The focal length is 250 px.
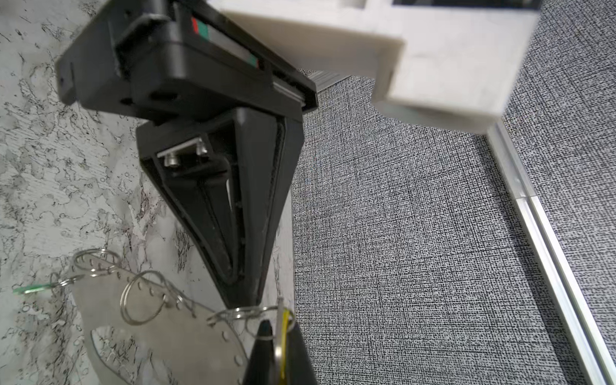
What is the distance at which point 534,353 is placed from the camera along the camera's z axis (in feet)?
1.430

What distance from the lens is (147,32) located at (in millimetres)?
69

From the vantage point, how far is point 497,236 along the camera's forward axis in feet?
1.667

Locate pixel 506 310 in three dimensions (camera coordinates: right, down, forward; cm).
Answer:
(33.1, 18.7, 46.9)

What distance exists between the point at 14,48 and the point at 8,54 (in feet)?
0.035

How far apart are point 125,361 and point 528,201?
63.0 cm

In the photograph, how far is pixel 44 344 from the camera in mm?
214

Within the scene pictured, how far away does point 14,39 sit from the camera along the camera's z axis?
0.789ft

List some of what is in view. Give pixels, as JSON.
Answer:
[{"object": "keyring", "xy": [124, 302]}]

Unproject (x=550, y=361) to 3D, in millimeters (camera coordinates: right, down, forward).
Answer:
(360, 238, 425)

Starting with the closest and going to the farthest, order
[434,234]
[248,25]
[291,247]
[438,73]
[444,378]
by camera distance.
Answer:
[438,73] → [248,25] → [444,378] → [434,234] → [291,247]

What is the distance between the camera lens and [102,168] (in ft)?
0.960

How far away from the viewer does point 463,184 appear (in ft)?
1.849

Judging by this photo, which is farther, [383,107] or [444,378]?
[444,378]

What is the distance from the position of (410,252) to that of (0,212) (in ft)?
2.059

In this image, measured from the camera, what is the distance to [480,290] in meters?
0.494

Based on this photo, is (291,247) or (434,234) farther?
(291,247)

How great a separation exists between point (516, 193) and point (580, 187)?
0.098 m
